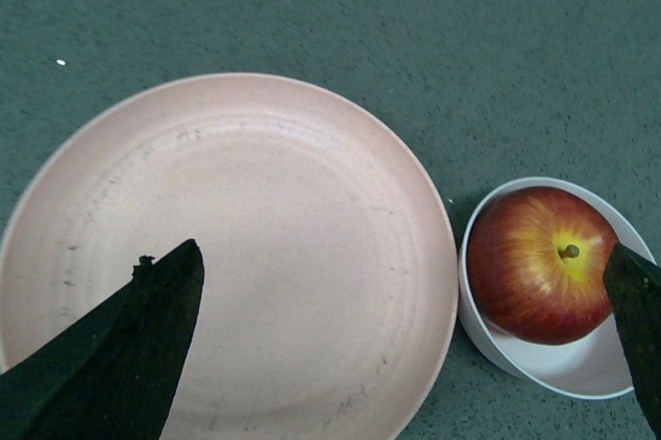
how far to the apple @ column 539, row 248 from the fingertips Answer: I estimate 15.3 centimetres.
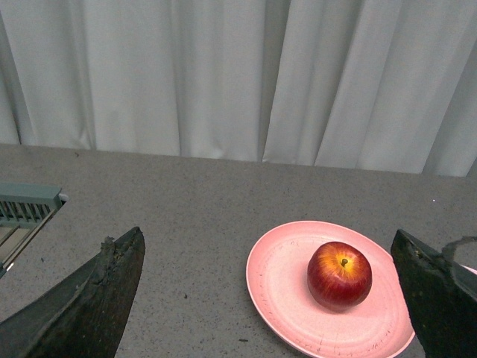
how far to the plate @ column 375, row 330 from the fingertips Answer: I estimate 35.2 centimetres.
